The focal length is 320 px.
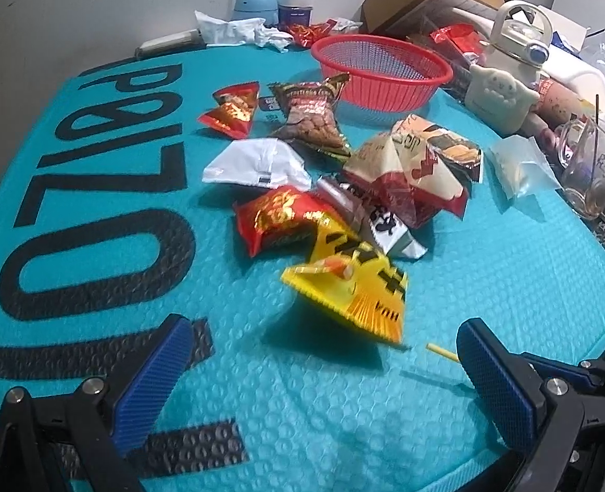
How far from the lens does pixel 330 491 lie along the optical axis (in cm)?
12.4

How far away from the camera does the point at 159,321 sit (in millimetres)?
175

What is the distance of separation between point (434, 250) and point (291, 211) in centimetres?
11.2

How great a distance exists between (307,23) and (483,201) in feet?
1.61

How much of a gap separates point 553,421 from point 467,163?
0.871 ft

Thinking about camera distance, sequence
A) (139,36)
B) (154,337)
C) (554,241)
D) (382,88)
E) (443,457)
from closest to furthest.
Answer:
1. (154,337)
2. (443,457)
3. (554,241)
4. (382,88)
5. (139,36)

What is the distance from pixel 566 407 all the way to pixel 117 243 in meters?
0.26

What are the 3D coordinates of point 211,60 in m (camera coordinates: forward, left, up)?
(0.429, 0.149, 0.287)

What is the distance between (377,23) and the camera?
0.55 meters

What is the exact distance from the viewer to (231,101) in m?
0.29

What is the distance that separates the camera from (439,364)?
17.0 cm

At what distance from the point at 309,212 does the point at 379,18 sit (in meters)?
0.59

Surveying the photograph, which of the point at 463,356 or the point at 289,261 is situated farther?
the point at 289,261

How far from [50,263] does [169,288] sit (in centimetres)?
10.7

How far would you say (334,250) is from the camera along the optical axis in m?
0.18

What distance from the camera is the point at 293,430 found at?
0.14 metres

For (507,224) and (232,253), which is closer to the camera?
(232,253)

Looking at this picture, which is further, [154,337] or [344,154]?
[344,154]

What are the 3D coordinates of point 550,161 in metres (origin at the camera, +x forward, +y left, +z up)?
(0.357, -0.366, 0.120)

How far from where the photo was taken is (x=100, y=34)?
418 millimetres

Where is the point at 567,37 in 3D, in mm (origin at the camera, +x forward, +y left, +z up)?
(398, -572, 445)

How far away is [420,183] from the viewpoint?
213 millimetres

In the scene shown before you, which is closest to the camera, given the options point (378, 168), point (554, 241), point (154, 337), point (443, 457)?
point (154, 337)
